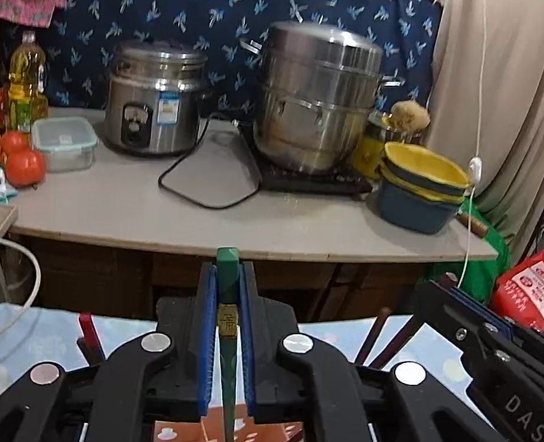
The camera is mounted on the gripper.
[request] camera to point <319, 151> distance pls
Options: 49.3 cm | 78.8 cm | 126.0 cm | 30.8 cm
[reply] 78.8 cm
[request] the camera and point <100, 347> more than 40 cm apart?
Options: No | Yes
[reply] No
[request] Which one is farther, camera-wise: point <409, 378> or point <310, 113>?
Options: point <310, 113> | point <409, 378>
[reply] point <310, 113>
